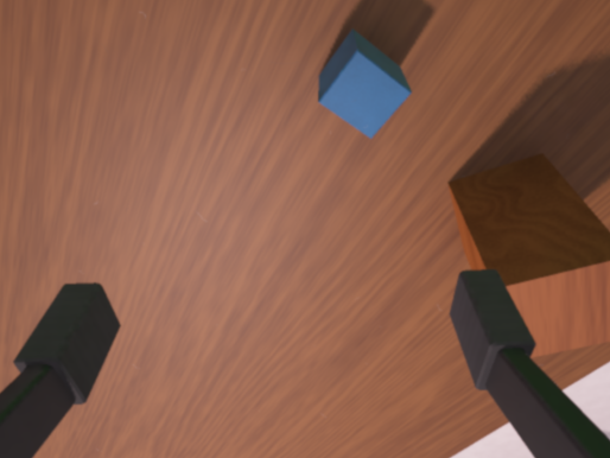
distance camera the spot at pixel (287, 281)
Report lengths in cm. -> 32.4
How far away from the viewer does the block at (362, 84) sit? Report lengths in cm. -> 18.8
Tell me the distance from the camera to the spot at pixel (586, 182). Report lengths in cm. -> 25.9
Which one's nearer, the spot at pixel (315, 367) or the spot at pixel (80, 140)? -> spot at pixel (80, 140)
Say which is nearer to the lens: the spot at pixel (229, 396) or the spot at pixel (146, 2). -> spot at pixel (146, 2)
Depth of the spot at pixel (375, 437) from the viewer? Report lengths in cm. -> 48.4
